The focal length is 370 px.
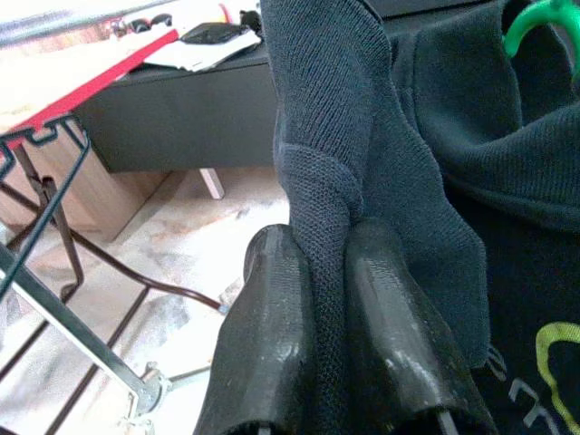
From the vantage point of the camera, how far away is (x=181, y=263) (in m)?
1.14

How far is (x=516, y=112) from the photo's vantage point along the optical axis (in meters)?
0.12

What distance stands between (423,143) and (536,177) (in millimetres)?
32

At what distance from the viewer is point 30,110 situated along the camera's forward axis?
468mm

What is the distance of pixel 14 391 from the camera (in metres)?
0.94

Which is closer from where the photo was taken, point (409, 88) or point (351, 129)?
point (351, 129)

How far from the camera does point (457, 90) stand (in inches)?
5.01

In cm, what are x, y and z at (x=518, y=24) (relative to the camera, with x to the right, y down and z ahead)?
(6.8, -5.8, 11.1)

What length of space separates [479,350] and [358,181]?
66 mm

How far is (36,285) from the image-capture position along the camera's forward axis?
50.0cm

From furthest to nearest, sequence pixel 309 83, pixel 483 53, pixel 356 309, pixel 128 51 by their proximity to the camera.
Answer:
pixel 128 51 → pixel 483 53 → pixel 309 83 → pixel 356 309

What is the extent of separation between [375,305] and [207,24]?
112.4cm

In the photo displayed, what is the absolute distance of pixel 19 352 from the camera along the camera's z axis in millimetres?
869

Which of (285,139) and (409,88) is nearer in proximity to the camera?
(285,139)

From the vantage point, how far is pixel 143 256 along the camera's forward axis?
3.935 ft

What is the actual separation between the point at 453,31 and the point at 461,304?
9.0 cm

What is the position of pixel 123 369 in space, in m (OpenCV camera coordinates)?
(-0.292, 0.264, 0.624)

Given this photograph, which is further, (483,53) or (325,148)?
(483,53)

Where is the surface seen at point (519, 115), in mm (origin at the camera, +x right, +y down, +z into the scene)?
(73, -32, 118)

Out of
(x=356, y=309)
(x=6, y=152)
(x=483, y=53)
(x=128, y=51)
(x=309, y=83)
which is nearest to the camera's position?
(x=356, y=309)

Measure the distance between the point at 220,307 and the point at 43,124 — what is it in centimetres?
62.0

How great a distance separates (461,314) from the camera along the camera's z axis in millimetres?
109

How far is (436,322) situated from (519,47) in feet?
0.34
